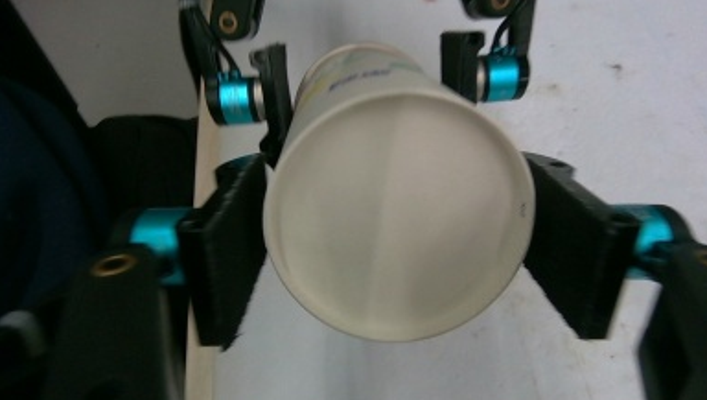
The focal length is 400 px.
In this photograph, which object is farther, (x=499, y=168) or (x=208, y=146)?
(x=208, y=146)

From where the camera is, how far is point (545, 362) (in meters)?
0.181

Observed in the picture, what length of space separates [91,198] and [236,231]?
251 millimetres

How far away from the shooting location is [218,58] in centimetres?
11.9

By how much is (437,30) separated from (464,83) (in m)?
0.173

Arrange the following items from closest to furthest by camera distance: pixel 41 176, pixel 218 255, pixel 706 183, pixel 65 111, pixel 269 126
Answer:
1. pixel 218 255
2. pixel 269 126
3. pixel 706 183
4. pixel 41 176
5. pixel 65 111

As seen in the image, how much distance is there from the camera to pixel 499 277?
3.35 inches

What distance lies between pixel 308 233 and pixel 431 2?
0.262 meters

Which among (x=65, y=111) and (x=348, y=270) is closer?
(x=348, y=270)

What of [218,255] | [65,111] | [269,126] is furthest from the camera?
[65,111]

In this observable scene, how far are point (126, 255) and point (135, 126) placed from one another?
1.100 ft

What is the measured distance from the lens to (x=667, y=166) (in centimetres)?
23.0

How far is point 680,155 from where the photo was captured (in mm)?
234

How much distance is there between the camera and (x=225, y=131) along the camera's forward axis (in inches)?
9.34

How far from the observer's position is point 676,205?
219 mm

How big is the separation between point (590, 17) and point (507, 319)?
9.17 inches

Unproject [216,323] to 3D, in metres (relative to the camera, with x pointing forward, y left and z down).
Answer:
(0.076, 0.026, 0.023)

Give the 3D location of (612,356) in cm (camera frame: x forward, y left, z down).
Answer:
(18.3, -12.0, 7.3)

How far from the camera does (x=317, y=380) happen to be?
177mm

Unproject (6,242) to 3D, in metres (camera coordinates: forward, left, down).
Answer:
(0.222, 0.192, 0.024)

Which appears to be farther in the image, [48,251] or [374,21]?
[374,21]

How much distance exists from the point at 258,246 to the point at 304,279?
0.046 ft

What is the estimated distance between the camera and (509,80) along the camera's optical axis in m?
0.127
